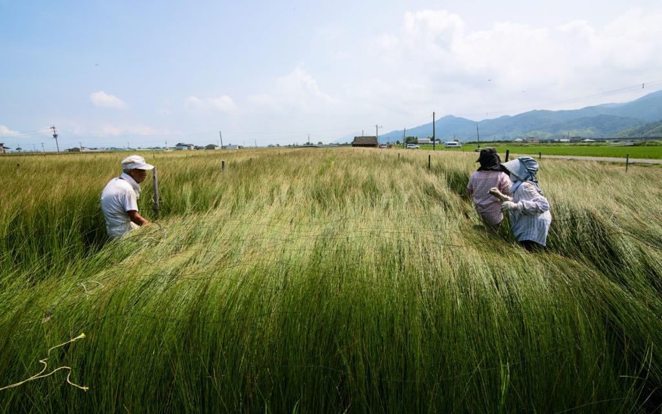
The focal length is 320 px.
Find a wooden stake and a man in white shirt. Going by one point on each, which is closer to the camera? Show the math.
Wooden stake: pixel (156, 193), depth ≈ 427.0 cm
Man in white shirt: pixel (125, 197), depth ≈ 327.5 cm
Compare the depths: 327.5 < 427.0
Closer: man in white shirt
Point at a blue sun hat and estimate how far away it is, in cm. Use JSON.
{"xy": [523, 171], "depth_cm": 309.2}
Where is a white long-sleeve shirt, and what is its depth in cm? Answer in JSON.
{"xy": [530, 215], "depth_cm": 305.7}
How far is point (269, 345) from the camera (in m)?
1.669
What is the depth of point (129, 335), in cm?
167.1
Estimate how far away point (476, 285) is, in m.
1.942
